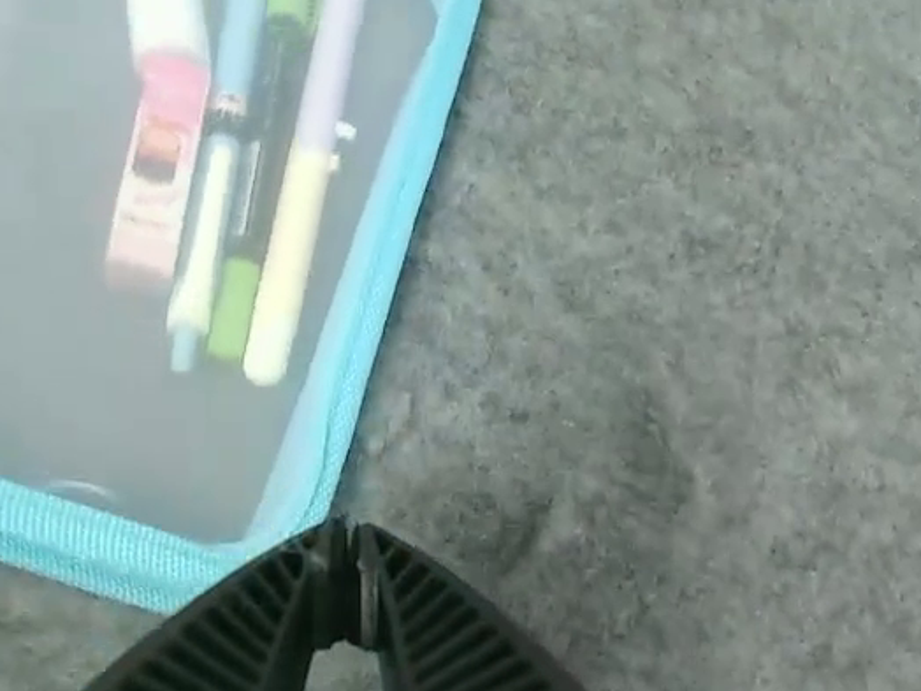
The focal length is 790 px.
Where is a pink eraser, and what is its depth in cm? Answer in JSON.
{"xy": [146, 234], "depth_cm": 21.3}
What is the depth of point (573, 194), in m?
0.249
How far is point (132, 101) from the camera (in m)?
0.221
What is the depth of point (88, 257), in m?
0.208
